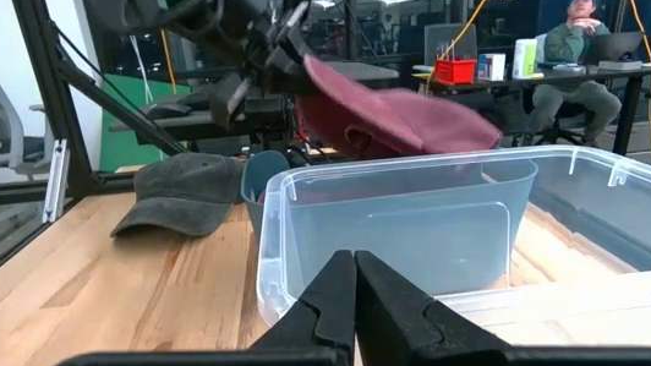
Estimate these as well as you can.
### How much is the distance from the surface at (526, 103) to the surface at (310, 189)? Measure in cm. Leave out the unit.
316.5

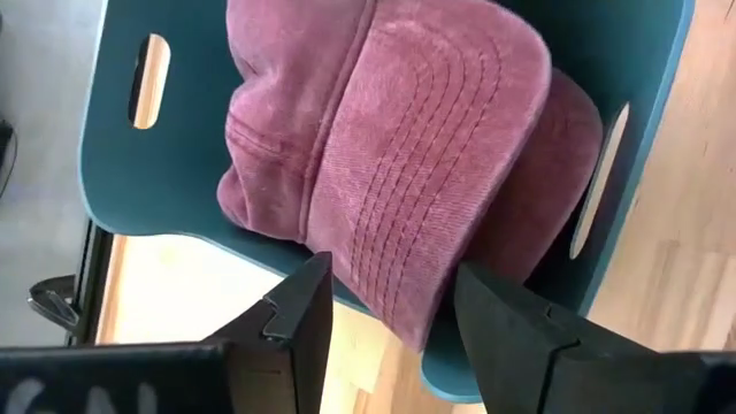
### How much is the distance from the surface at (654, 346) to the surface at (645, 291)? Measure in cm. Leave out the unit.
3.1

